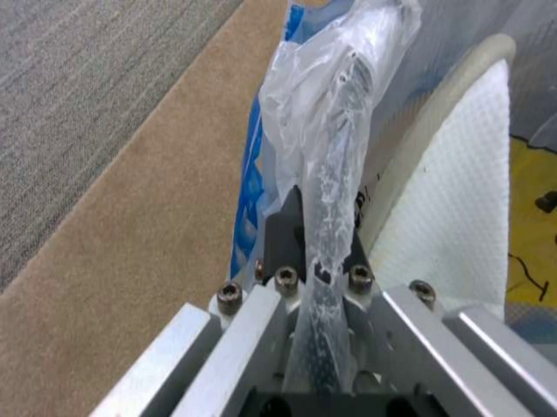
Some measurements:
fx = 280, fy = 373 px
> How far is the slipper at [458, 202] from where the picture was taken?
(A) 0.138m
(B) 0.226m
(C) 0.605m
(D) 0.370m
A
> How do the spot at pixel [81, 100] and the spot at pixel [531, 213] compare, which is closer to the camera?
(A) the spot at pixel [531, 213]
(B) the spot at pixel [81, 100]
A
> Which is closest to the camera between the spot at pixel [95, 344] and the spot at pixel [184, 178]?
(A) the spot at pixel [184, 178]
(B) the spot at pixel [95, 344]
B
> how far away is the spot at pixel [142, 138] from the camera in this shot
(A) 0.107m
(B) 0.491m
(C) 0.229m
B
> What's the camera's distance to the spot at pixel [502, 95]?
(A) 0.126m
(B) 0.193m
A
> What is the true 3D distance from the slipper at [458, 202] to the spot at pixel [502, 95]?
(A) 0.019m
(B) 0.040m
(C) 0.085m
B
